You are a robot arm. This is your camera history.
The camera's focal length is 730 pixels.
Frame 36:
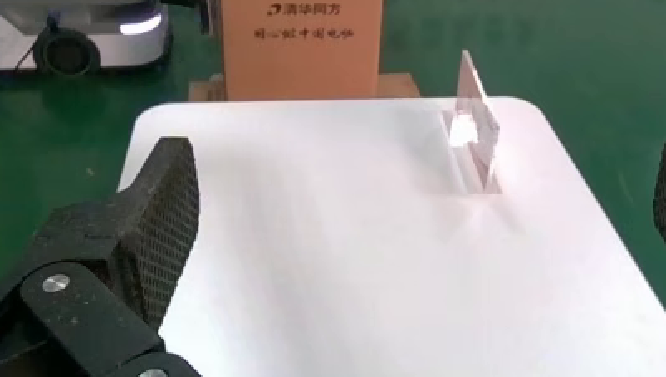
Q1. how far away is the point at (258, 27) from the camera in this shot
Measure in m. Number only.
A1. 1.88

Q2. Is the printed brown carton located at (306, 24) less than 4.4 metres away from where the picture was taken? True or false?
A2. true

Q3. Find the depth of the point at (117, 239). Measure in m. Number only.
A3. 0.11

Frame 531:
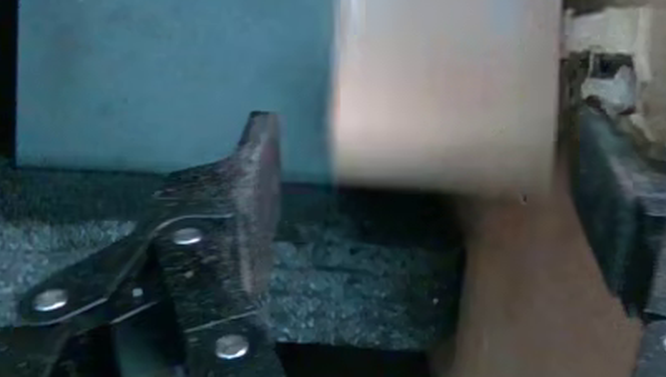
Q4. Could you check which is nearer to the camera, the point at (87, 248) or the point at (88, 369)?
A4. point at (88, 369)

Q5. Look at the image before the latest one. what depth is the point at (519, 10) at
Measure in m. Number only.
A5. 3.18

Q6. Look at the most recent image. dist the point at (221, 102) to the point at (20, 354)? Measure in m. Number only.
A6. 0.30

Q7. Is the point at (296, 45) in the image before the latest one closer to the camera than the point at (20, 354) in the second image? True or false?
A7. false

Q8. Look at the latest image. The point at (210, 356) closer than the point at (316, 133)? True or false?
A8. true

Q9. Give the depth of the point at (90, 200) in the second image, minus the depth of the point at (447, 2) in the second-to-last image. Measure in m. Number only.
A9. -2.98

